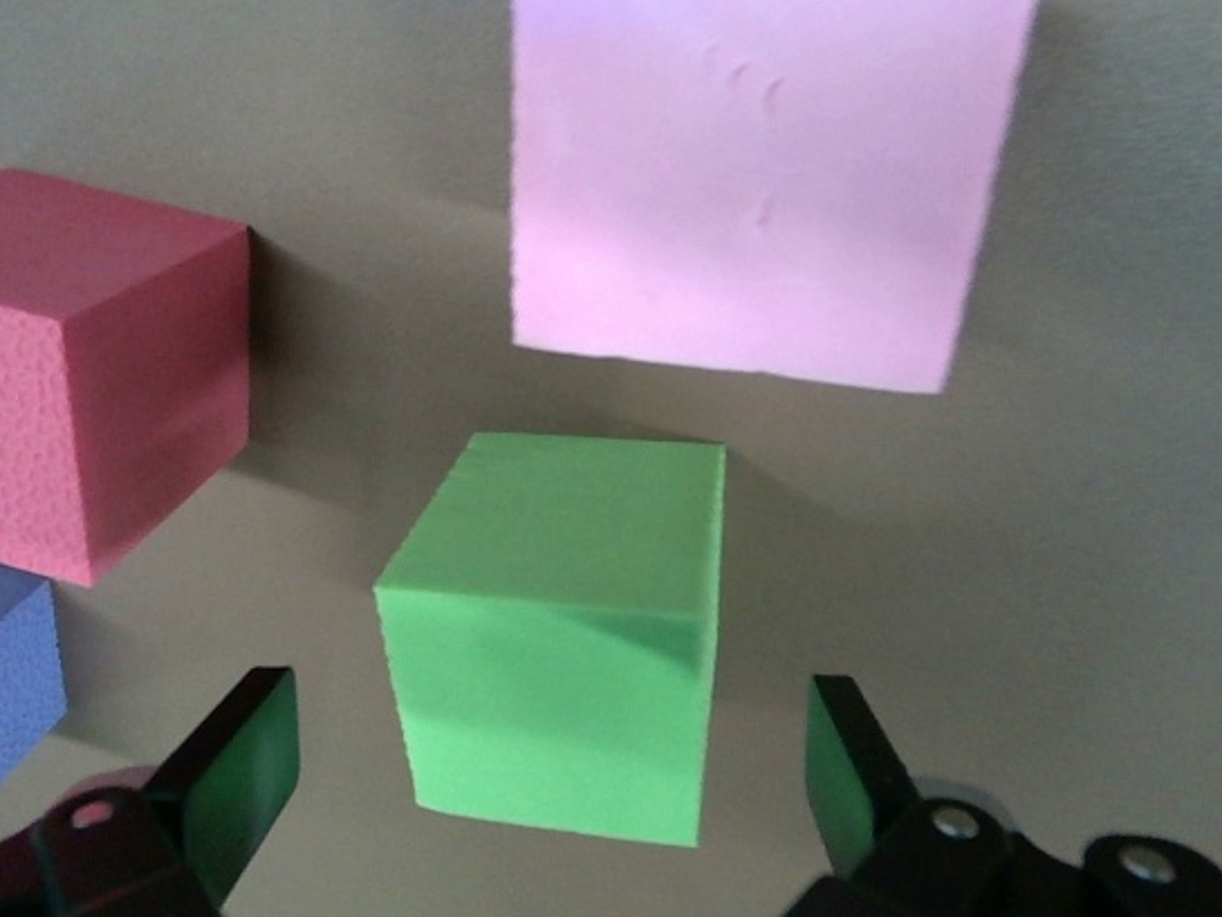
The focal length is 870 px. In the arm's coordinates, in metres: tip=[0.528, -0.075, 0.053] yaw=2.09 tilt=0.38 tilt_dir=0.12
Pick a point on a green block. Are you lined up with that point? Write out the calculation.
Green block: at (557, 660)
Spot straight below the gripper: (553, 717)
Gap right in the picture ≈ 0.002 m
Gap up in the picture ≈ 0.015 m
Picture right, in the arm's axes = (cos(yaw), sin(yaw)) = (cos(2.09), sin(2.09)) = (-0.496, 0.868)
Picture up, in the arm's axes = (-sin(yaw), cos(yaw)) = (-0.868, -0.496)
Move = gap right × picture right + gap up × picture up = 0.002 × (-0.496, 0.868) + 0.015 × (-0.868, -0.496) = (-0.014, -0.006) m
Goal = tip + move = (0.528, -0.075) + (-0.014, -0.006) = (0.514, -0.081) m
Distance to move = √((-0.014)² + (-0.006)²) = 0.015 m
Lined up (within 0.02 m)? 0.015 < 0.02, so yes
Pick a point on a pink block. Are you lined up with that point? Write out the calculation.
Pink block: at (767, 155)
Spot straight below the gripper: (553, 717)
Gap right in the picture ≈ 0.034 m
Gap up in the picture ≈ 0.105 m
Picture right, in the arm's axes = (cos(yaw), sin(yaw)) = (cos(2.09), sin(2.09)) = (-0.496, 0.868)
Picture up, in the arm's axes = (-sin(yaw), cos(yaw)) = (-0.868, -0.496)
Move = gap right × picture right + gap up × picture up = 0.034 × (-0.496, 0.868) + 0.105 × (-0.868, -0.496) = (-0.108, -0.023) m
Goal = tip + move = (0.528, -0.075) + (-0.108, -0.023) = (0.420, -0.098) m
Distance to move = √((-0.108)² + (-0.023)²) = 0.110 m
Lined up (within 0.02 m)? 0.110 ≥ 0.02, so no
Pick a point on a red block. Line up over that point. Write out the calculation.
Red block: at (52, 371)
Spot straight below the gripper: (553, 717)
Gap right in the picture ≈ -0.085 m
Gap up in the picture ≈ 0.067 m
Picture right, in the arm's axes = (cos(yaw), sin(yaw)) = (cos(2.09), sin(2.09)) = (-0.496, 0.868)
Picture up, in the arm's axes = (-sin(yaw), cos(yaw)) = (-0.868, -0.496)
Move = gap right × picture right + gap up × picture up = -0.085 × (-0.496, 0.868) + 0.067 × (-0.868, -0.496) = (-0.016, -0.107) m
Goal = tip + move = (0.528, -0.075) + (-0.016, -0.107) = (0.512, -0.182) m
Distance to move = √((-0.016)² + (-0.107)²) = 0.108 m
Lined up to begin with (within 0.02 m)? 0.108 ≥ 0.02, so no
